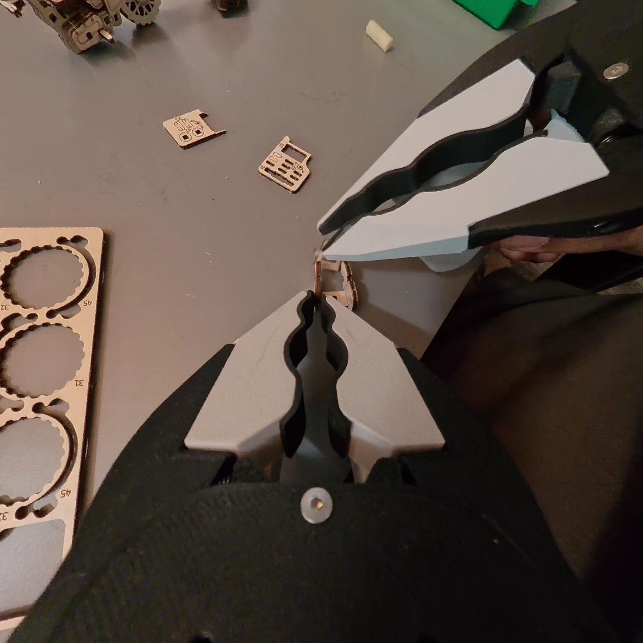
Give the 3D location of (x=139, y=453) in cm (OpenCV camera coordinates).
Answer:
(-4.2, 3.0, 6.2)

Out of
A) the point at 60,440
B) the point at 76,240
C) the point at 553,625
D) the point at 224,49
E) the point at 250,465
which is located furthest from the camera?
the point at 224,49

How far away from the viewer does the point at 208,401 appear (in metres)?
0.075

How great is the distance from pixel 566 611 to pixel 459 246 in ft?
0.329

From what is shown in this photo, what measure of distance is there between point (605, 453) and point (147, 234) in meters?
0.244

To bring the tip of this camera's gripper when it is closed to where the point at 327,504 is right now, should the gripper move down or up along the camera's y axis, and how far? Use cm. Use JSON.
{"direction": "down", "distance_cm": 5.0}

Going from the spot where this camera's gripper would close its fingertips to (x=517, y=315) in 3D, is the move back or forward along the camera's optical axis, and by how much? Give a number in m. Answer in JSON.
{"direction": "forward", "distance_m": 0.028}

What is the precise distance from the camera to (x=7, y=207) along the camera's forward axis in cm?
14.1

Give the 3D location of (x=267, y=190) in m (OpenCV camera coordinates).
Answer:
(-0.035, -0.085, 0.175)

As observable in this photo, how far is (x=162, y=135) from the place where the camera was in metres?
0.171

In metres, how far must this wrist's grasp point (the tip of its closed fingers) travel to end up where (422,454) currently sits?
0.103

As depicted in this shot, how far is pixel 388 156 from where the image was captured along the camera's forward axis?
0.122m

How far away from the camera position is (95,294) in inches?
5.26

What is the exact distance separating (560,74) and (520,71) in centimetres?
1.4

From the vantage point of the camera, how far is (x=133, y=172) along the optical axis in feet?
0.527

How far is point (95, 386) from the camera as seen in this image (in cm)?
12.6

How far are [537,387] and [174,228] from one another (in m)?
0.218

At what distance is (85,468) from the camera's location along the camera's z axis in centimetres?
11.7

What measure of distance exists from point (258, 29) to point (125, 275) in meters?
0.227

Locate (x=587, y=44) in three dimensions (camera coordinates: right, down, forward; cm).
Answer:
(9.2, -9.6, 9.3)

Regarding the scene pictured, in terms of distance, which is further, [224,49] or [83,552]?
[224,49]

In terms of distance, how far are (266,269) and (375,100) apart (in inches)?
6.92

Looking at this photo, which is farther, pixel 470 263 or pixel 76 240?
pixel 470 263

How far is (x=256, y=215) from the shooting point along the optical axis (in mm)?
168

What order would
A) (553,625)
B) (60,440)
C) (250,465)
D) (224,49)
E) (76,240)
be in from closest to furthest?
(553,625) < (250,465) < (60,440) < (76,240) < (224,49)

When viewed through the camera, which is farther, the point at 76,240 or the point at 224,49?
the point at 224,49

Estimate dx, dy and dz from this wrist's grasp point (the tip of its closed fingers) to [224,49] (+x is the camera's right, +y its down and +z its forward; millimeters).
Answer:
(-73, -190, 50)
